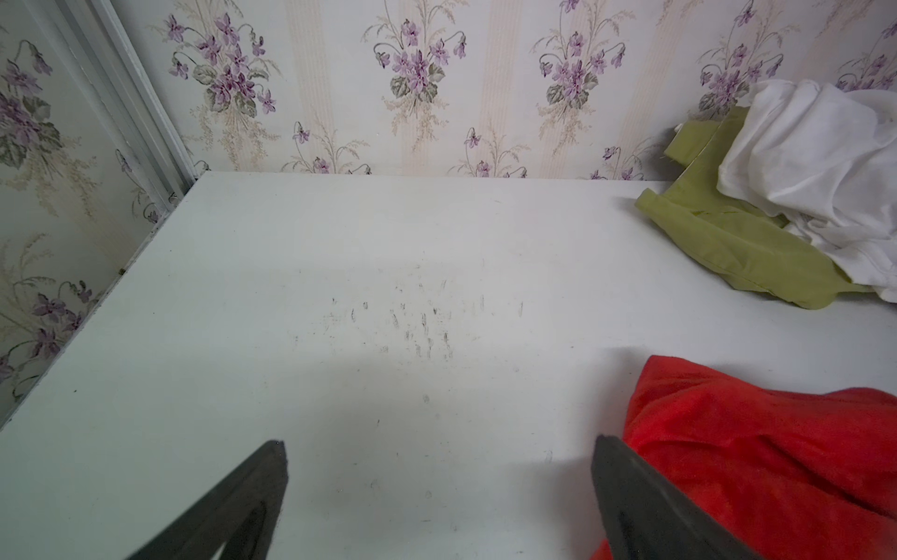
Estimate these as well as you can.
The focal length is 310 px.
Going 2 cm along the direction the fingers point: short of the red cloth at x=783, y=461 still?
yes
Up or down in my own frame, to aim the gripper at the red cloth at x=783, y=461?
down
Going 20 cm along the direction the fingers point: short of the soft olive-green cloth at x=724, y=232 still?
yes
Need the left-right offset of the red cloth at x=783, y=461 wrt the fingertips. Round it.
18 cm right
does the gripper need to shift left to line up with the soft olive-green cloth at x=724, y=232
no
